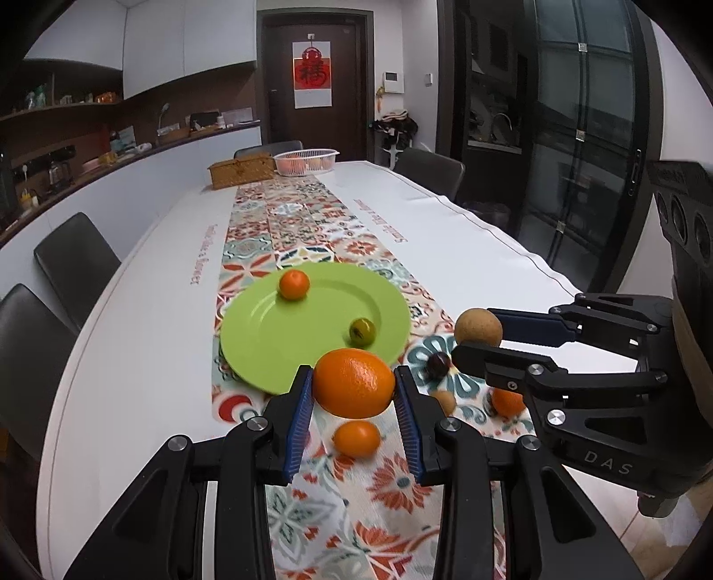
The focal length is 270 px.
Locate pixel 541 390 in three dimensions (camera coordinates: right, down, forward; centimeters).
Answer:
(7.6, 3.5, 8.8)

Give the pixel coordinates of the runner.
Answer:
(294, 223)

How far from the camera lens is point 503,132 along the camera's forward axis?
2.28 meters

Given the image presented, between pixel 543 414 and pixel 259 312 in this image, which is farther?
pixel 259 312

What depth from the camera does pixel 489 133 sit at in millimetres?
2271

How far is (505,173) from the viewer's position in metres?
2.04

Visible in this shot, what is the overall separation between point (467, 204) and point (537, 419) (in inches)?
94.51

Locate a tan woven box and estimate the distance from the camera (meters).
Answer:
[241, 170], 0.918 meters

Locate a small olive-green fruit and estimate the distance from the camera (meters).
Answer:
(361, 331), 0.283 meters

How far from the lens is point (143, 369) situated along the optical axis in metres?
0.27

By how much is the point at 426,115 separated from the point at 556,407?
7.642 ft

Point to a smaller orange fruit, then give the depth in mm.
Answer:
(357, 438), 194 mm

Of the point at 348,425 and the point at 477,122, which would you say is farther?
the point at 477,122

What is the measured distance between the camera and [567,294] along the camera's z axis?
1.234ft

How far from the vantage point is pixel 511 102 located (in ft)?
6.78

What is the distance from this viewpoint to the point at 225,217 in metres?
0.65

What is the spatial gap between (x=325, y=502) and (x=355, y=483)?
0.03 m

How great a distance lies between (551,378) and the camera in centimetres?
8.9

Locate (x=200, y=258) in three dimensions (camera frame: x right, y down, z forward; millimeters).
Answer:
(-305, -89, 480)

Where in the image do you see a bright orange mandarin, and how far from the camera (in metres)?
(293, 284), 0.341 metres

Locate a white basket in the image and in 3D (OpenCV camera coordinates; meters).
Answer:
(305, 161), at (-0.184, -0.547, 0.946)

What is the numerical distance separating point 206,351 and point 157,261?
1.157 ft
